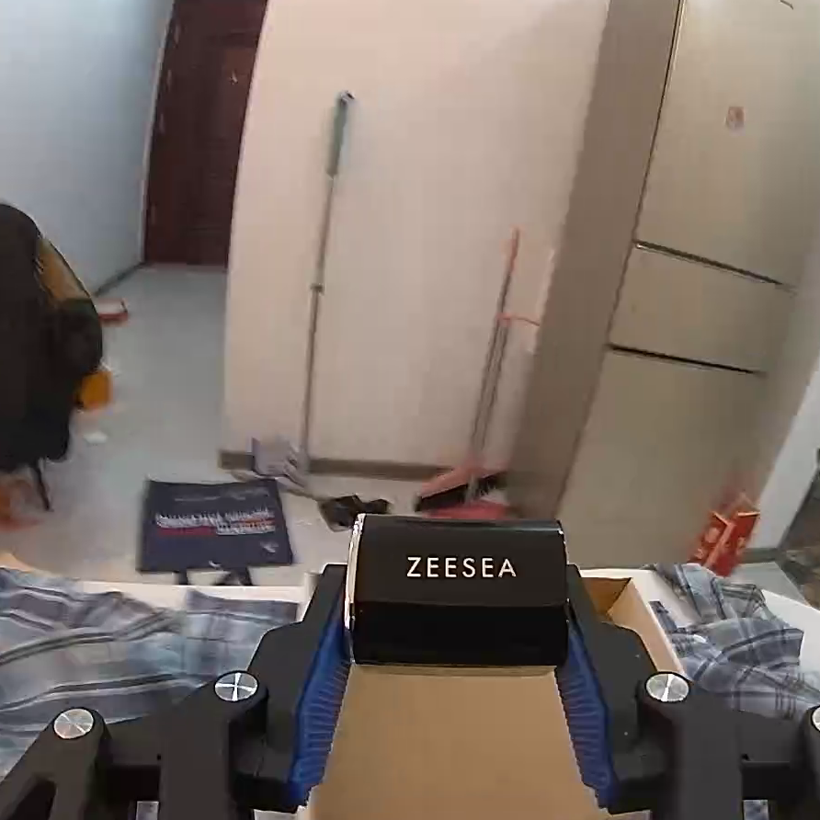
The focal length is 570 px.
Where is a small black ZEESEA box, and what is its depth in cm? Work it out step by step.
Location: (438, 594)
Endpoints: (348, 588), (566, 596)
Span in the image = √((566 − 348)² + (596 − 588)²) = 218 px
Real span ≈ 4.0 cm
Depth = focal length × real span / span in the image = 570 × 4.0 / 218 = 10.5 cm
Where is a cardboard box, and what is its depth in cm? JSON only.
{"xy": [459, 764], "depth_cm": 29.3}
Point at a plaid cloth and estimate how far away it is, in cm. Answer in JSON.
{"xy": [4, 648], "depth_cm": 24.4}
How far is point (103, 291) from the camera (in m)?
3.118
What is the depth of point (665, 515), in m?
1.543
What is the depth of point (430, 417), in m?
1.807
